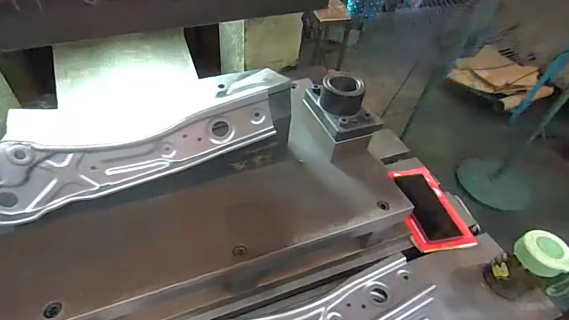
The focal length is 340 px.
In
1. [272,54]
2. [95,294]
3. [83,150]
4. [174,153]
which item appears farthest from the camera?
[272,54]

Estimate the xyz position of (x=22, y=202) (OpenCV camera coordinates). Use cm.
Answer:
(-36.0, 5.9, 43.6)

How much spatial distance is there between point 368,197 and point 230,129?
0.839ft

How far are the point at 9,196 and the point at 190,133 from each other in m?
0.255

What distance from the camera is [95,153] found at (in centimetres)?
44.6

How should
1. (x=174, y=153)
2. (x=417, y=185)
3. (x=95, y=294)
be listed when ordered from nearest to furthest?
(x=174, y=153)
(x=95, y=294)
(x=417, y=185)

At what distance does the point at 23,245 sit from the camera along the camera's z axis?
481 millimetres

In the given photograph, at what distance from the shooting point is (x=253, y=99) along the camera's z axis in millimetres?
487

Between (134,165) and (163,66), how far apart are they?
798 millimetres

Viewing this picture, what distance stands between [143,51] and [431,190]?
40.99 inches

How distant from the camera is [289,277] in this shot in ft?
1.961

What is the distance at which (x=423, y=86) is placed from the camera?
2152mm

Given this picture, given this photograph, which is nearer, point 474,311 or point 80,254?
point 80,254

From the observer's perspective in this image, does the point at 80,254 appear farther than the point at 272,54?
No

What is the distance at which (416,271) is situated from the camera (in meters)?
0.630

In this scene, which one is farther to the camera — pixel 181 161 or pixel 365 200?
pixel 365 200

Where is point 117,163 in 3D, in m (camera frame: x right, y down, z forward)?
(-0.240, 0.005, 0.466)

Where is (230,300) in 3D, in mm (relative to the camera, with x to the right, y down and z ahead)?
(-94, 240, 568)

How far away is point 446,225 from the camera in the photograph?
719 mm

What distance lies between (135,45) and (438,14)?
215.9 centimetres

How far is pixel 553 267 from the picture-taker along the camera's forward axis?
540mm

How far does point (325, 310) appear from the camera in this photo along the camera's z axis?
49.5 centimetres

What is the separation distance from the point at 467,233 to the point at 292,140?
1.277 ft
